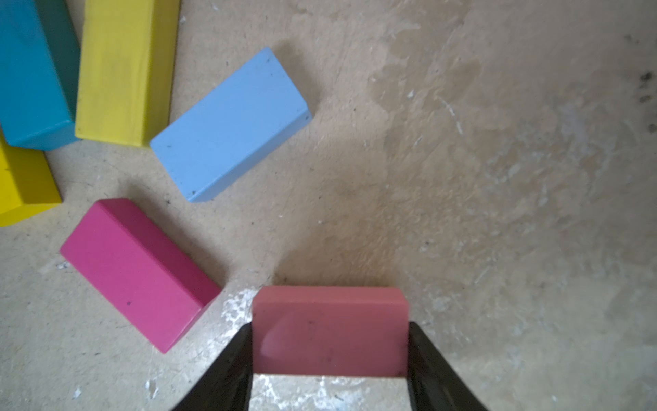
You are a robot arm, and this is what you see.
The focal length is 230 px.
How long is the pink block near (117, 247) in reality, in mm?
62
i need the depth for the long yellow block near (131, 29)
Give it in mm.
94
